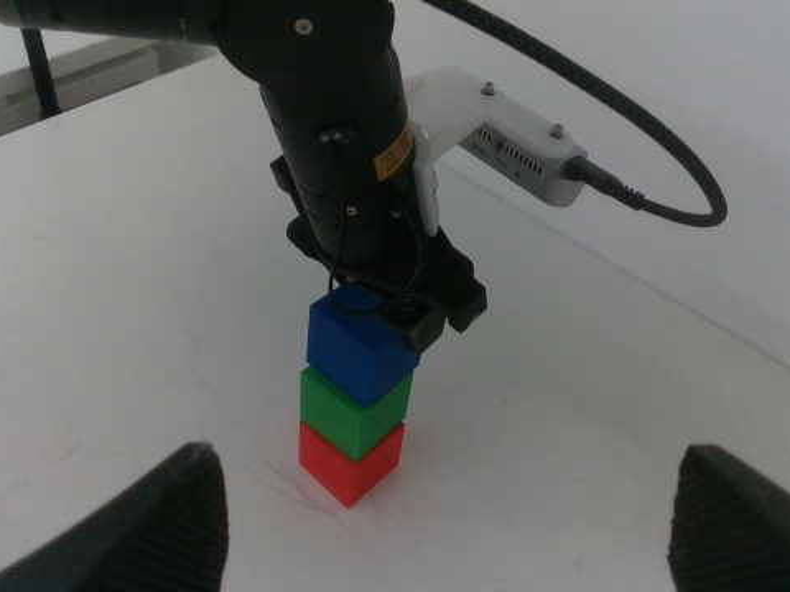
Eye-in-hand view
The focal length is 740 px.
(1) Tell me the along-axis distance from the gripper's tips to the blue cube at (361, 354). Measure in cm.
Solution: 26 cm
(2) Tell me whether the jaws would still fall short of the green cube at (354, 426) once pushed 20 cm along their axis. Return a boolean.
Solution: true
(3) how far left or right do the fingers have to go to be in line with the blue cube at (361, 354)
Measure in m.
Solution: 0.04 m to the left
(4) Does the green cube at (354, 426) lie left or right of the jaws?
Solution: left
